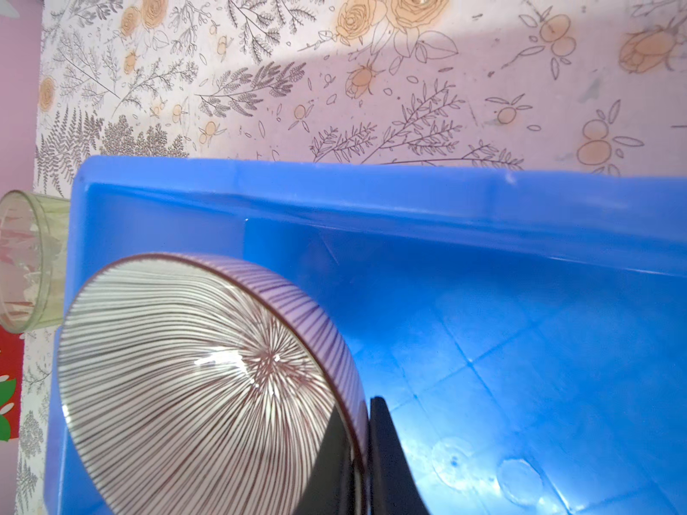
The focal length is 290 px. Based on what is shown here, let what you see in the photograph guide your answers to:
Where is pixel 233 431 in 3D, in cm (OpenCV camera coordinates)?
(-4.8, 7.2, 13.3)

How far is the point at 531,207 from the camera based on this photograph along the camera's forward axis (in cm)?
5.7

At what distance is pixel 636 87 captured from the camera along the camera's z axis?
11.9 centimetres

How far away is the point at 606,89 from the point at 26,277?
0.33 metres

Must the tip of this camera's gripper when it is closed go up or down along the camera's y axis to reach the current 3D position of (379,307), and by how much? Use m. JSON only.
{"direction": "up", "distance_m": 0.020}

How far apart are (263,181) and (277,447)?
103 mm

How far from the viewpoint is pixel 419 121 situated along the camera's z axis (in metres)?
0.17

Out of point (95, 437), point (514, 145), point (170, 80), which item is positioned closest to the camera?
point (95, 437)

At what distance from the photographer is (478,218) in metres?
0.06

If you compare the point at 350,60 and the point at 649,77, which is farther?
the point at 350,60

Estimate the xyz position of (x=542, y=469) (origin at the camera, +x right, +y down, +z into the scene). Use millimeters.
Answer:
(95, 94, 134)

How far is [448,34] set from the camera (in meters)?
0.16

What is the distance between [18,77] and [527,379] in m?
0.68

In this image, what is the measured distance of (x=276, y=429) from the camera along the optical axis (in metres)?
0.13

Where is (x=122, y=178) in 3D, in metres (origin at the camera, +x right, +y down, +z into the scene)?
(-0.093, -0.031, 0.127)

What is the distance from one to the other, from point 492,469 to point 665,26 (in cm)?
20.7

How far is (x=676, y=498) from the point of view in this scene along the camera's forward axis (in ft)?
0.37

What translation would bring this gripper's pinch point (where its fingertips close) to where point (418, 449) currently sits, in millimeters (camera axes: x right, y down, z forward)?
(37, 52, 66)

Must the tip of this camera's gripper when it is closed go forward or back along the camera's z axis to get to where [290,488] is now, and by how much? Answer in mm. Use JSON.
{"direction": "forward", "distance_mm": 21}

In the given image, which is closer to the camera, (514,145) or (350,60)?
(514,145)

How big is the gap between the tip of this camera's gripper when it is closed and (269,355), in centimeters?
5.5

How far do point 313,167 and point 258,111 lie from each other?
0.556 ft

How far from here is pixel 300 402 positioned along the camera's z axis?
0.13 m

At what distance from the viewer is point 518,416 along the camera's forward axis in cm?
13.8

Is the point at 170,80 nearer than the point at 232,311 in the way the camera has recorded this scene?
No

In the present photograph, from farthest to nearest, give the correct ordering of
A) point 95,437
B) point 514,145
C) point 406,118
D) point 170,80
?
1. point 170,80
2. point 406,118
3. point 514,145
4. point 95,437

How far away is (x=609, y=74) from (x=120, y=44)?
0.41 metres
